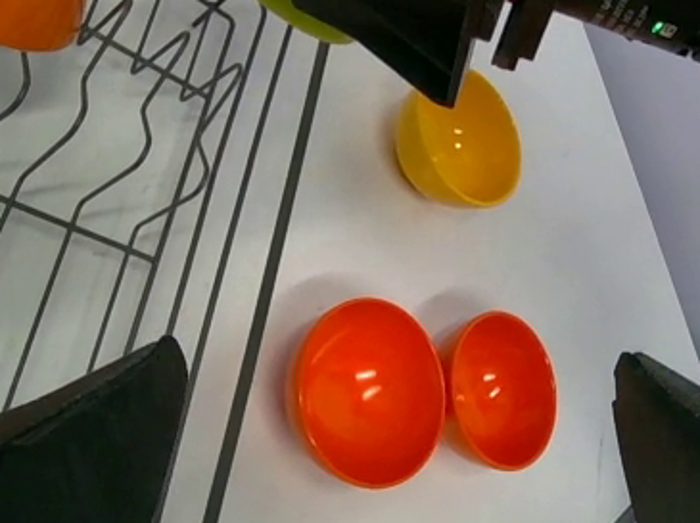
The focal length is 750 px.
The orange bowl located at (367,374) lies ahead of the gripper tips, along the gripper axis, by 180 mm.
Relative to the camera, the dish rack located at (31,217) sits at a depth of 383 mm.
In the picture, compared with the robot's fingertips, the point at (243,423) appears lower.
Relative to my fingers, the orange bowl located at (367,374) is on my left.
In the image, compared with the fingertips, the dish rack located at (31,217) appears higher.
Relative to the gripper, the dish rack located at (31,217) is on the left.
